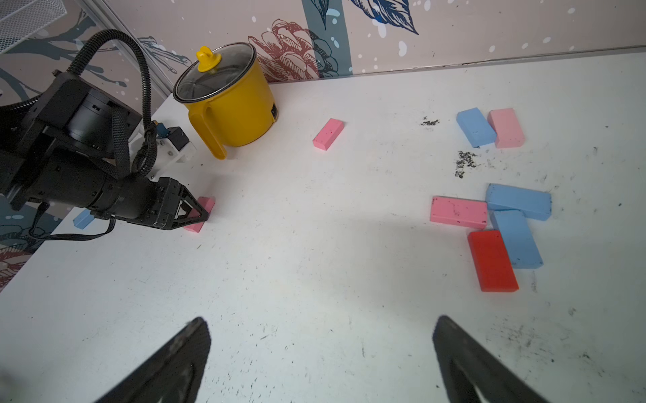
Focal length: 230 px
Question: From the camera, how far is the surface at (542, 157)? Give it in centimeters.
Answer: Approx. 30.2 centimeters

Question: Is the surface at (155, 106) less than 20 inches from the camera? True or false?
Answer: False

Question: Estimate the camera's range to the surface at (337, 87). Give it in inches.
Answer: Approx. 19.9 inches

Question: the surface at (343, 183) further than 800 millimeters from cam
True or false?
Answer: False

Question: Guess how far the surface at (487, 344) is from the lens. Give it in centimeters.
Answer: Approx. 22.3 centimeters

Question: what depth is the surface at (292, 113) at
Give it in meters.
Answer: Approx. 0.500 meters

